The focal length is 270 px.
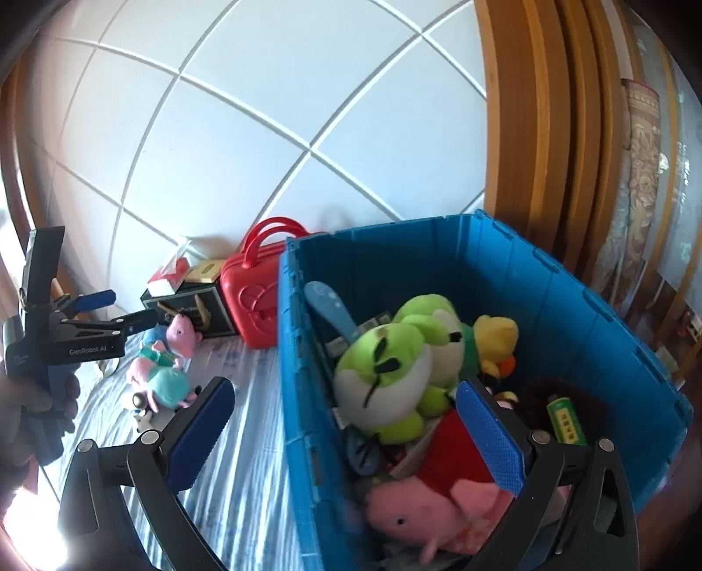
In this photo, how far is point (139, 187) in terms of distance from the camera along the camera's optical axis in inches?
21.99

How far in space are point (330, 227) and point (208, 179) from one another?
355mm

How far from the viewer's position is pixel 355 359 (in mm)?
255

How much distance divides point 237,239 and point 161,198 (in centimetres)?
26.8

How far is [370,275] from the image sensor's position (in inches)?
21.27

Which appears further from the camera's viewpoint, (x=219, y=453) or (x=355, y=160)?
(x=355, y=160)

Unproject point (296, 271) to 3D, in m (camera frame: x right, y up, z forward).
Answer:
(-0.068, 0.040, 0.371)

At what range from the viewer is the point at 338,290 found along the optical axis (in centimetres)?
54.6

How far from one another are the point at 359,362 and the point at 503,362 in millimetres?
315

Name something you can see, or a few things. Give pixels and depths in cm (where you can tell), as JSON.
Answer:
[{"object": "blue remote", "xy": [332, 308], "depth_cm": 37.6}, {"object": "striped bedsheet", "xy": [245, 496], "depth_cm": 37.3}, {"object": "red dress", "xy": [455, 455], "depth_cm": 21.7}, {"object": "green frog plush", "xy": [390, 364], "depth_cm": 23.3}, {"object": "small green bottle", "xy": [567, 417]}, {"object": "yellow duck plush", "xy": [495, 338], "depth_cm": 40.2}]

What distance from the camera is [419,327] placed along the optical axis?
0.879ft

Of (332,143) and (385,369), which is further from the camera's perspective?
(332,143)

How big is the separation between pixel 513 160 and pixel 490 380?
19.40 inches

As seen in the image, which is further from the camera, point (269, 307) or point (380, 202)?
point (380, 202)

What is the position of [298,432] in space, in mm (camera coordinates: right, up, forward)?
(-36, -100, 186)

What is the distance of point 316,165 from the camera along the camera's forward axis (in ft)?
1.954

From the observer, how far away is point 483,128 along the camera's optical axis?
0.536 m

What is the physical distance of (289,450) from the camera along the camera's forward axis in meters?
0.187
